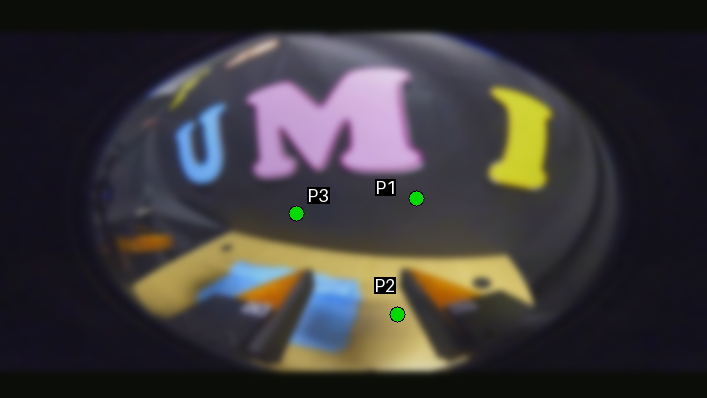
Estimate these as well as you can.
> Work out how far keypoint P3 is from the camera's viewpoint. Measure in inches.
17.0in
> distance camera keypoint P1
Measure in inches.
13.6in
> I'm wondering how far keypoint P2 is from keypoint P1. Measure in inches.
11.5in
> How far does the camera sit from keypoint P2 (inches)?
11.2in
